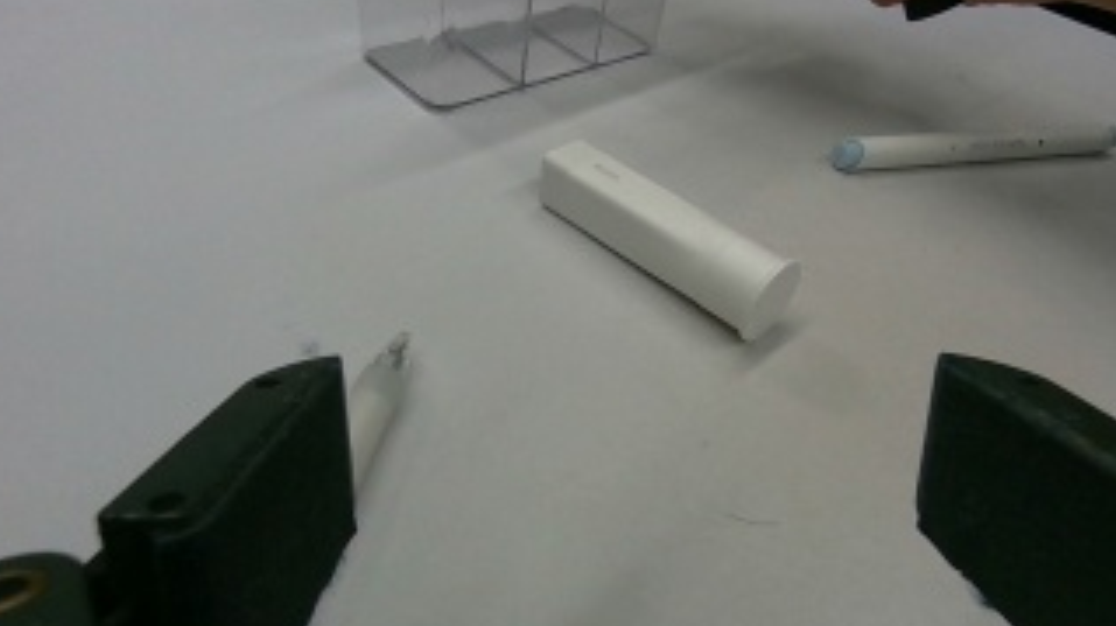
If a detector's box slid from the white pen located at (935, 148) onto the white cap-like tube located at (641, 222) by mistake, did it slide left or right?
left
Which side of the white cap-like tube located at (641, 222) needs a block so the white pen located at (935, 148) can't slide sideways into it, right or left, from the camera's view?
right
